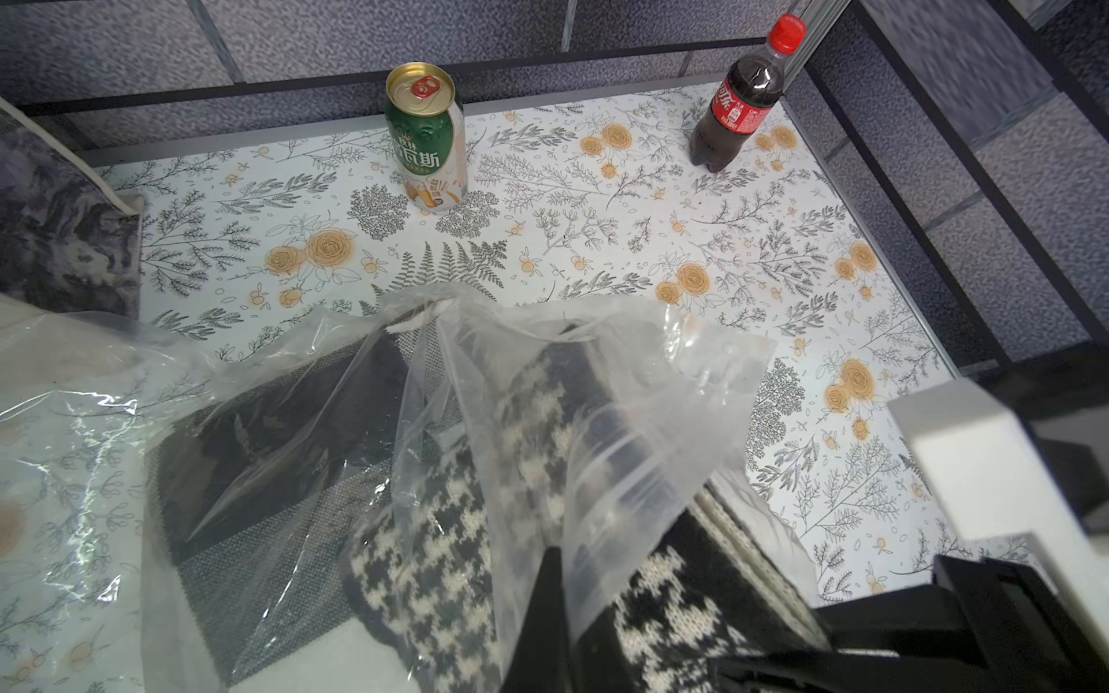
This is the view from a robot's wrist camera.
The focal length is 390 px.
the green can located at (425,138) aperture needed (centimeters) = 6.3
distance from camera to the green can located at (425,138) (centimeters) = 32.1
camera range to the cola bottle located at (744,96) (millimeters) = 419
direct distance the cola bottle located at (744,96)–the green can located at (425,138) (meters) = 0.337
